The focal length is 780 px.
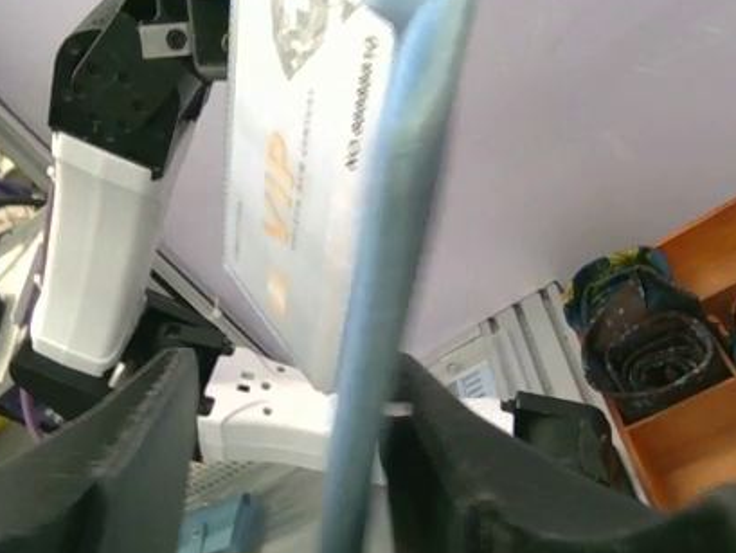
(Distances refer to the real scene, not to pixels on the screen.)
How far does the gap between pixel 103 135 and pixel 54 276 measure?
0.368ft

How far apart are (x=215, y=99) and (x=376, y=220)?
59.4cm

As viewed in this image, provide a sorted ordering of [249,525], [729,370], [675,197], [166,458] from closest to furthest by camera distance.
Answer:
1. [166,458]
2. [729,370]
3. [675,197]
4. [249,525]

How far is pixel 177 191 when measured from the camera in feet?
2.359

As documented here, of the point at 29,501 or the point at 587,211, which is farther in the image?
the point at 587,211

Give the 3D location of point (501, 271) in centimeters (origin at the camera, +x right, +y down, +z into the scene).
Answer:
(13.2, -0.5, 80.3)

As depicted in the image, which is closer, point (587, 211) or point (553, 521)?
point (553, 521)

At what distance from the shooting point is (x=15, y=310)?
574mm

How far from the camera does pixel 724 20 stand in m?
0.669

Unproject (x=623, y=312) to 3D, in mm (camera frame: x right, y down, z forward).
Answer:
(196, 28, 624)

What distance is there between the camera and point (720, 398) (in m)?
0.551

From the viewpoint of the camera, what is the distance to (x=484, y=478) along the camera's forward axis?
8.5cm

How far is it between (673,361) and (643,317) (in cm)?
4.6

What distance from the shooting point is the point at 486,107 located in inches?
27.58

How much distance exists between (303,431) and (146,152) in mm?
209

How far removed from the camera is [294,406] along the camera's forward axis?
0.478 metres

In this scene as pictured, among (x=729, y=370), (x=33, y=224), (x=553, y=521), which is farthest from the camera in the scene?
(x=33, y=224)

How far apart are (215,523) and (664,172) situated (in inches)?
22.67

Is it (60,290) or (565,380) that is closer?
(60,290)

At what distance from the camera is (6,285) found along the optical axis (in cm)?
62.9

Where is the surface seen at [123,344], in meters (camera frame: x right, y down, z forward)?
(-0.148, 0.041, 0.457)

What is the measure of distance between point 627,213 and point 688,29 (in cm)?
17.8

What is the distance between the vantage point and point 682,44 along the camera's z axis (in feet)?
2.223
